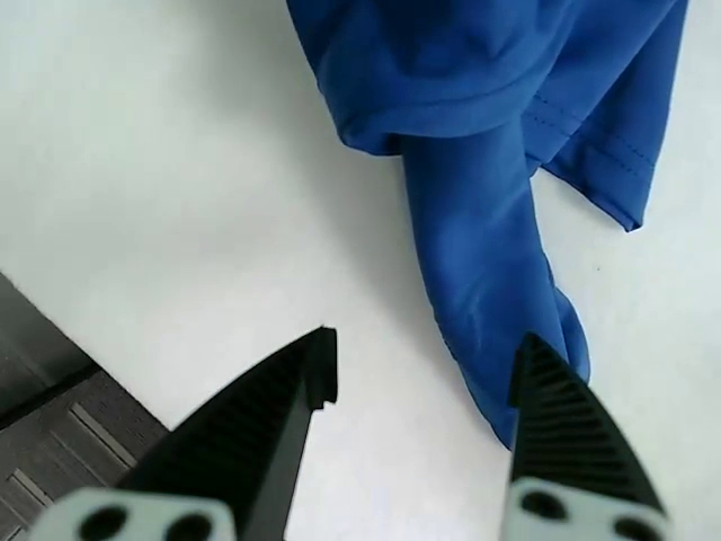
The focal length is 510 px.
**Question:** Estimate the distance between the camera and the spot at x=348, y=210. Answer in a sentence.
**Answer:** The photo places the spot at x=348, y=210 at a depth of 20.3 centimetres.

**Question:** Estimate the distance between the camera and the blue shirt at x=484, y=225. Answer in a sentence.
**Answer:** The photo places the blue shirt at x=484, y=225 at a depth of 16.8 centimetres.

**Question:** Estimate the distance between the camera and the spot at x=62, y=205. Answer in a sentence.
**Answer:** The photo places the spot at x=62, y=205 at a depth of 21.8 centimetres.

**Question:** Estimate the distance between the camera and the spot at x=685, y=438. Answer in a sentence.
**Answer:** The photo places the spot at x=685, y=438 at a depth of 20.6 centimetres.

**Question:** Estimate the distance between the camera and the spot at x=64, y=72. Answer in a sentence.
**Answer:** The photo places the spot at x=64, y=72 at a depth of 20.6 centimetres.

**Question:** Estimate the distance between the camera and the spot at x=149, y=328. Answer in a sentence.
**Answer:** The photo places the spot at x=149, y=328 at a depth of 22.4 centimetres.

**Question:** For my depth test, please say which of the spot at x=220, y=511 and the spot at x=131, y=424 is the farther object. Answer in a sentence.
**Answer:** In terms of distance to the camera, between the spot at x=220, y=511 and the spot at x=131, y=424 the larger belongs to the spot at x=131, y=424.

